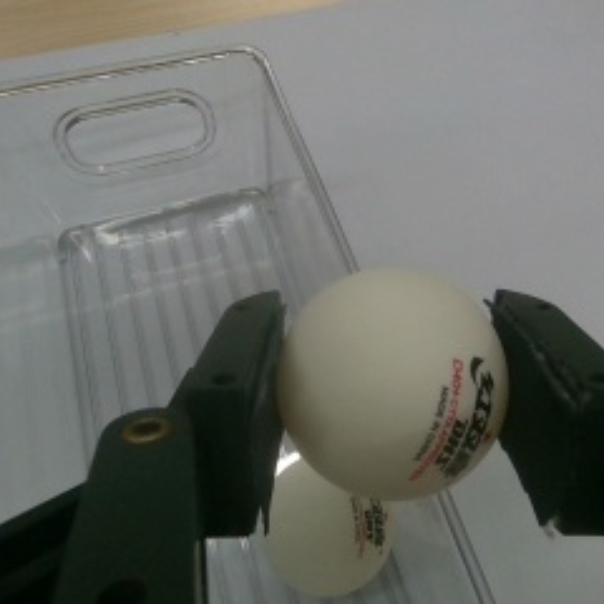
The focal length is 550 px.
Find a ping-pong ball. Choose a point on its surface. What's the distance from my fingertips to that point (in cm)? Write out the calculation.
Where the fingertips would meet: pixel (381, 338), depth ≈ 11.4 cm
Ping-pong ball: pixel (391, 373), depth ≈ 7.8 cm
Forward = object depth − fingertip depth = 7.8 − 11.4 = -3.6 cm
Right of the fingertips ≈ -0.2 cm
Down from the fingertips ≈ 0.3 cm
Straight-line distance = √(forward² + right² + down²) = √((-3.6)² + (-0.2)² + 0.3²) = 3.6 cm
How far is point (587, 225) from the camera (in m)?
0.252
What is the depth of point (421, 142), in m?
0.270
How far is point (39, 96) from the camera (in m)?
0.179
